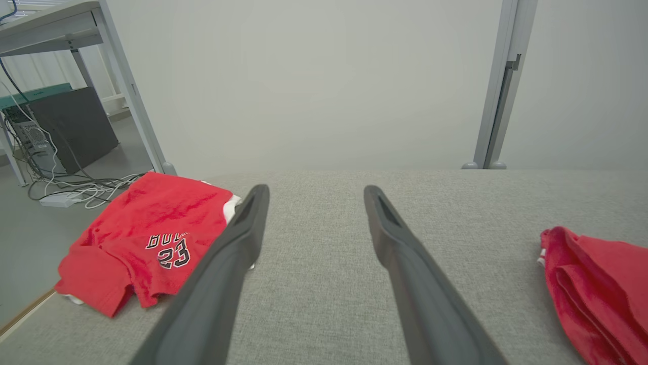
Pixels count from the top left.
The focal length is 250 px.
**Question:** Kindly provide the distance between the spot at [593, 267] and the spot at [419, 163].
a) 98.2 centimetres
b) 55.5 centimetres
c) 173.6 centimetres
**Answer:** b)

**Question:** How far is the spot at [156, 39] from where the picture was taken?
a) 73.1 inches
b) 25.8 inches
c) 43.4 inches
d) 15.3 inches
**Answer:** b)

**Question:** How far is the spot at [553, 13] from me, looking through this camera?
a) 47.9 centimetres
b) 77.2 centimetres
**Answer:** a)

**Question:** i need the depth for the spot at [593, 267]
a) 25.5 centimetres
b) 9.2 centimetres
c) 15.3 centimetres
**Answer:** c)

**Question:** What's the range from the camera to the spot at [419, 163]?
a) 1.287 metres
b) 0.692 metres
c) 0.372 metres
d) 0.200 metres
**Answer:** b)

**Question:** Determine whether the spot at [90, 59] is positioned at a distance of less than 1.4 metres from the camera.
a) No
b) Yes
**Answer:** a)

